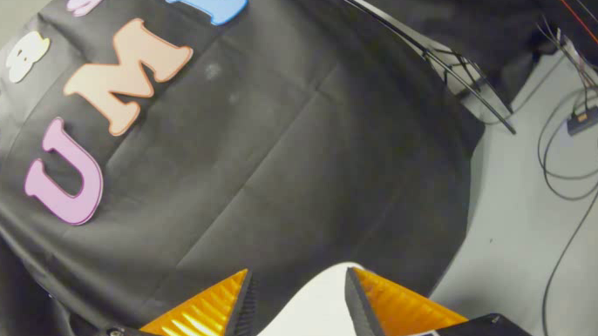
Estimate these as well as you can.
Prompt: Give the depth of the black cloth booth wall at (260, 131) relative to the camera. Report lengths in centimetres. Reply in plain English.
Response: The black cloth booth wall at (260, 131) is at a depth of 66.2 cm.

Prompt: For this image, determine the depth of the pale grey floor at (504, 236). Report lengths in centimetres. Reply in plain English.
Response: The pale grey floor at (504, 236) lies at roughly 51.1 cm from the camera.

Prompt: Work out how far point (467, 150) is from the camera's viewpoint. Report lengths in centimetres. Reply in plain English.
Response: Seen from the camera, point (467, 150) lies at a depth of 81.4 cm.

Prompt: If I'm looking through this camera, how far away is point (389, 214), in centimetres? Reply in plain English.
Response: Point (389, 214) appears at a camera distance of 68.4 cm.

Prompt: distance from camera to point (516, 118), in centimetres? Reply in plain English.
Response: Point (516, 118) has a depth from the camera of 72.3 cm.

Prompt: distance camera point (474, 80)
Report lengths in centimetres. Reply in plain English.
Response: Point (474, 80) sits 101.8 cm from the camera.

